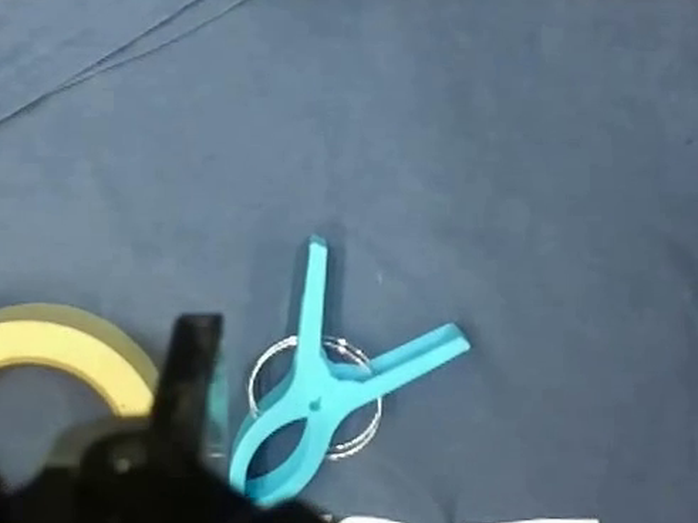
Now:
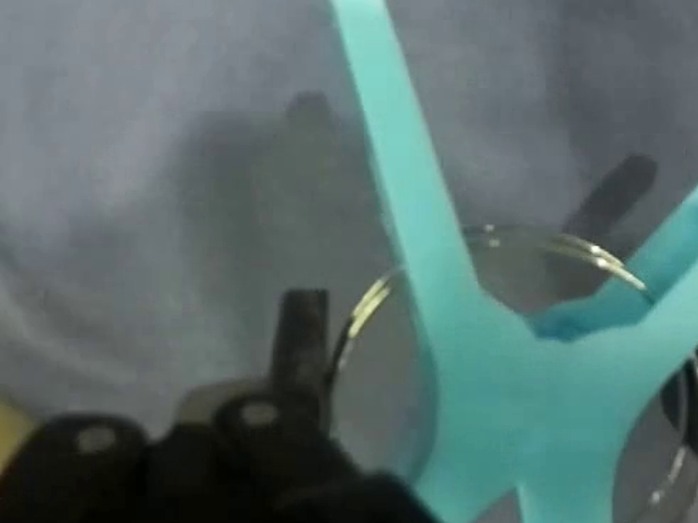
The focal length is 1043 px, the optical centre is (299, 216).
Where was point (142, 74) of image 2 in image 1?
[272, 169]
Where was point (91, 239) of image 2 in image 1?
[216, 251]
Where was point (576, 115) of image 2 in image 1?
[489, 238]
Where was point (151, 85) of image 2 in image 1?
[275, 176]
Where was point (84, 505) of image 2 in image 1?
on the gripper
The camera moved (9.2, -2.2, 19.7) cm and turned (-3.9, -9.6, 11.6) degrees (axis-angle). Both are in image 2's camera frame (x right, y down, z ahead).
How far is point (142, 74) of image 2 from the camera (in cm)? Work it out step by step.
Same point in image 1: (272, 169)
Lens distortion: small
Corrected for the turn = (272, 169) rotated by (3.9, 9.6, -11.6) degrees = (431, 86)
Disparity in x = 431 - 142 = 289 px
Pixels from centre = 431 - 299 = 132 px
Depth = (focal length × move right - pixels from centre × move ahead) / disparity = (1043 × 9.2 - 132 × 19.7) / 289 = (9595.6 - 2600.4) / 289 = 6995.2 / 289 = 24.2 cm
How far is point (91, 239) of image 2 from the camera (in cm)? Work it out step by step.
Same point in image 1: (216, 251)
Lens distortion: small
Corrected for the turn = (216, 251) rotated by (3.9, 9.6, -11.6) degrees = (392, 179)
Disparity in x = 392 - 91 = 301 px
Pixels from centre = 392 - 299 = 93 px
Depth = (focal length × move right - pixels from centre × move ahead) / disparity = (1043 × 9.2 - 93 × 19.7) / 301 = (9595.6 - 1832.1) / 301 = 7763.5 / 301 = 25.8 cm
